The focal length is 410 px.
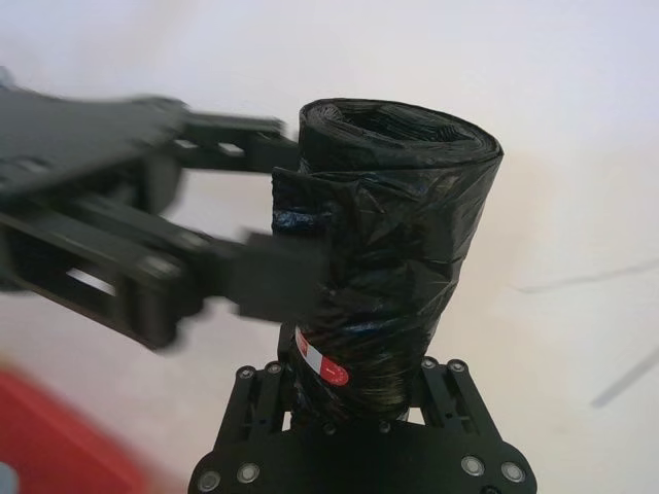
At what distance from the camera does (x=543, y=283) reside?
0.23 meters

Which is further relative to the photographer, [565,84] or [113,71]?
[113,71]

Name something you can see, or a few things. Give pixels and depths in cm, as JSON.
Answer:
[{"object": "garbage bag", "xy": [385, 257], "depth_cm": 10.1}]

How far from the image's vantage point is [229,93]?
0.27m

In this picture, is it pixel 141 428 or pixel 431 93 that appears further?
pixel 141 428

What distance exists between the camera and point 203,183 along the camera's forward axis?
0.29m

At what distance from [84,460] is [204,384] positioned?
0.377 feet

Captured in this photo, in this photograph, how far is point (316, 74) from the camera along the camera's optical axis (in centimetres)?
24.9

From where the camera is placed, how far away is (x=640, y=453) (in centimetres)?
22.9

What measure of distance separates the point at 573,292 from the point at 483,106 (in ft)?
0.38

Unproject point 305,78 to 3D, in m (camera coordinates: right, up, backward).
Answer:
(-0.016, 0.105, -0.252)

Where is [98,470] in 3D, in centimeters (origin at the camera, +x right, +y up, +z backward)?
(-18.6, -17.8, -31.9)

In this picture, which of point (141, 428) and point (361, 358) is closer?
point (361, 358)

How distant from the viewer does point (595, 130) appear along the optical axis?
8.19 inches

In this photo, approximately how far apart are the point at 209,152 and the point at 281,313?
70mm

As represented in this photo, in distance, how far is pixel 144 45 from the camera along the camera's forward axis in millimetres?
280

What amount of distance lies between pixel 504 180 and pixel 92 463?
36.9cm

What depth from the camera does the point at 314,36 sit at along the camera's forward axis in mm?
244
